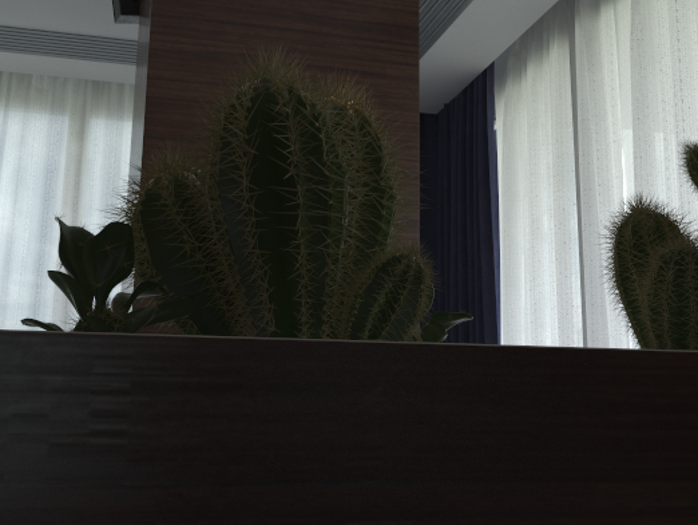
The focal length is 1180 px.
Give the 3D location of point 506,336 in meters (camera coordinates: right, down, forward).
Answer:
(0.60, 0.28, 4.51)

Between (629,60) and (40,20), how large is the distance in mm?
2113

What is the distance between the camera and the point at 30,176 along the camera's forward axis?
4918mm

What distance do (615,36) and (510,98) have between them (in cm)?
84

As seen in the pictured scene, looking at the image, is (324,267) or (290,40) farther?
(290,40)

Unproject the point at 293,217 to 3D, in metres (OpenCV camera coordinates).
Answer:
(-0.03, -0.02, 0.60)

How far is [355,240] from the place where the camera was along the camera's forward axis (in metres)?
0.68

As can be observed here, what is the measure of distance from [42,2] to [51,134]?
0.84m

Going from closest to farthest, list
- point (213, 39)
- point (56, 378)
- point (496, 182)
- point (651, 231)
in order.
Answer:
point (56, 378) → point (651, 231) → point (213, 39) → point (496, 182)

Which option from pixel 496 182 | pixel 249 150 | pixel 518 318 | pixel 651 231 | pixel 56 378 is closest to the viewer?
pixel 56 378

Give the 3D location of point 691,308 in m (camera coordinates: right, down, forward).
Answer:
(0.20, 0.03, 0.67)

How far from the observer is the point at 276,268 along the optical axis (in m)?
0.61

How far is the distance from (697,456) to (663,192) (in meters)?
3.01

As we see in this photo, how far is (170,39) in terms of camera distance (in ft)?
11.0

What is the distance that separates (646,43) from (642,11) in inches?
4.2

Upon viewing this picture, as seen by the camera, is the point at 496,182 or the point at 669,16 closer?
the point at 669,16

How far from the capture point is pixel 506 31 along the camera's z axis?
4.32m

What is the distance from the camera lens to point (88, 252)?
621 mm

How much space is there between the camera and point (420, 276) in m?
0.64

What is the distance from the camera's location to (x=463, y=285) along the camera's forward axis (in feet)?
15.8

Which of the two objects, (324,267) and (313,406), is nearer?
(313,406)

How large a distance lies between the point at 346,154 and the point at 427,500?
22 cm

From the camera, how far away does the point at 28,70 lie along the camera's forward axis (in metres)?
4.85
